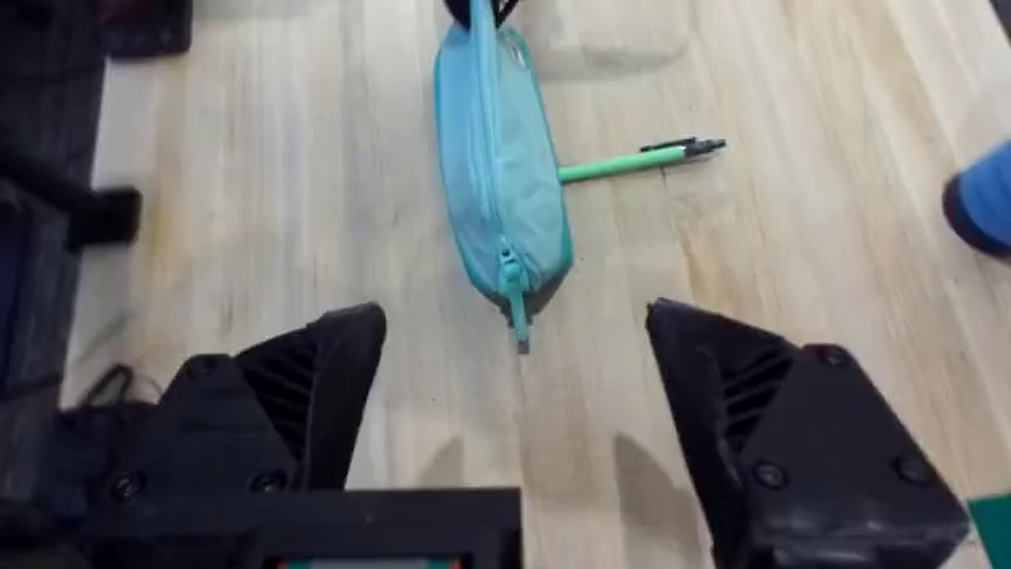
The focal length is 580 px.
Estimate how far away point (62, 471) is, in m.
0.370
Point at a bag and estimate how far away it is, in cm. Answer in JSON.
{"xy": [496, 149], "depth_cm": 36.0}
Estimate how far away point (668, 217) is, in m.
0.440
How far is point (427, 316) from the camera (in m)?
0.418
